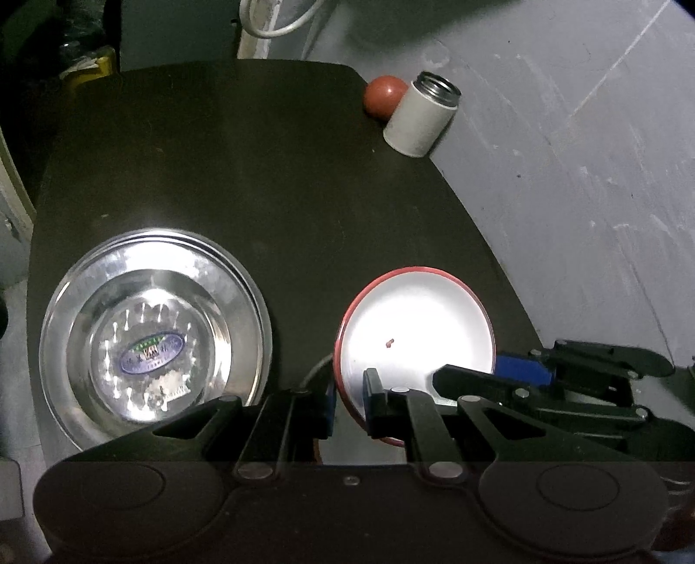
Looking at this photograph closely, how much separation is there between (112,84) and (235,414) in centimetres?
48.0

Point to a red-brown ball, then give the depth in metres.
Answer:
(384,95), 0.370 metres

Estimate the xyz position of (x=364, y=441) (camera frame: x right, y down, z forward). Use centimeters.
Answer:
(0.8, 10.1, 21.1)

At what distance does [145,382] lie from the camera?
16.8 cm

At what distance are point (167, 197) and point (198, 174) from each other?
1.54 inches

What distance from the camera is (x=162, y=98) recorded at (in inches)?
11.53

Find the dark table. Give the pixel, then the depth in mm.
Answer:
(261, 173), 290 mm

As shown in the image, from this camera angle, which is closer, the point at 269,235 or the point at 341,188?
the point at 269,235

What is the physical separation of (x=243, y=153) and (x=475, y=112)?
0.275 meters

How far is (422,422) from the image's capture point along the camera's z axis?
0.082 meters

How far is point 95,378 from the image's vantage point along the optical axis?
153mm

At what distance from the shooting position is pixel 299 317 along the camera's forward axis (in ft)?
0.784

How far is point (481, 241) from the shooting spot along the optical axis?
1.202 feet

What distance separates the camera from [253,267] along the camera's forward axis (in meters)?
0.243

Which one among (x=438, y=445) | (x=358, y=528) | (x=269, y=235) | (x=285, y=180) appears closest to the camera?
(x=358, y=528)

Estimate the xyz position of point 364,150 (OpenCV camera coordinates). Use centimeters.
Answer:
(1.4, -17.7, 36.5)

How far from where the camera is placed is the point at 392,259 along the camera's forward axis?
0.978 ft

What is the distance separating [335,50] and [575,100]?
19.54 inches
